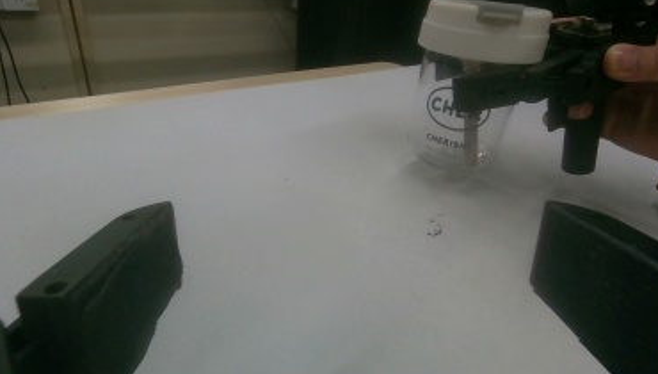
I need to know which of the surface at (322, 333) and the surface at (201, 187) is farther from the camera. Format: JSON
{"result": "surface at (201, 187)"}
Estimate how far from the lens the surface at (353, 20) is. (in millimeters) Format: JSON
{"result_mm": 1378}
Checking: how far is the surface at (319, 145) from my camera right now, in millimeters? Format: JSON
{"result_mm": 356}
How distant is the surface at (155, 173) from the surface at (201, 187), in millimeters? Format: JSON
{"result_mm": 41}
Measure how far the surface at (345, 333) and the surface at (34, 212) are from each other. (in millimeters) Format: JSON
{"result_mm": 202}
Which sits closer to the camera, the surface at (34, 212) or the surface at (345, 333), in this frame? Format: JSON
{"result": "surface at (345, 333)"}
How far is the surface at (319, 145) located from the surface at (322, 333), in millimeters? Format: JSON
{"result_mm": 207}
